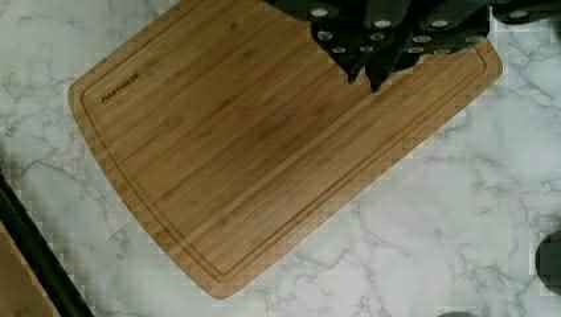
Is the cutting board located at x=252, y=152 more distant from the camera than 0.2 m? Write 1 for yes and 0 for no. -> 1
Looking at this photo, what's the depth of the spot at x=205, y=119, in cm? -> 45.0 cm
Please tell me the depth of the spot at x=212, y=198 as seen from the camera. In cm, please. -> 43.6 cm
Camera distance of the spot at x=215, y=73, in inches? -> 18.0 in
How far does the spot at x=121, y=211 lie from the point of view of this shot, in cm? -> 45.7 cm
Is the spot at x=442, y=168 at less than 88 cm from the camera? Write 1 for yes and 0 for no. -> 1
